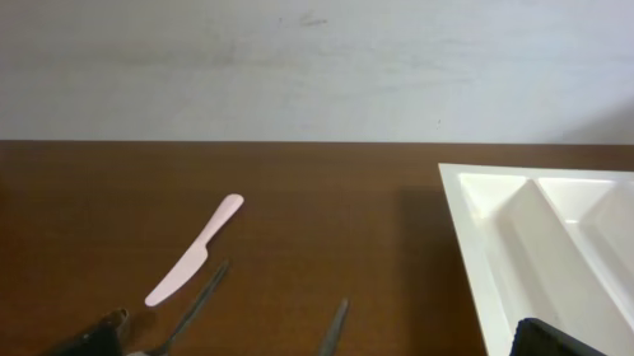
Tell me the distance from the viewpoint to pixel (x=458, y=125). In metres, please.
0.603 metres
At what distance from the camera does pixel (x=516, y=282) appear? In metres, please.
0.349 metres
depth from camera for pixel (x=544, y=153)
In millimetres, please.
577 millimetres
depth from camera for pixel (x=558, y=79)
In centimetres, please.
56.6 centimetres
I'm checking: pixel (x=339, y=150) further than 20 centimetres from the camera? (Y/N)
Y
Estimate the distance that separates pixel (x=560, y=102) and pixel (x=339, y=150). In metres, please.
0.319 metres
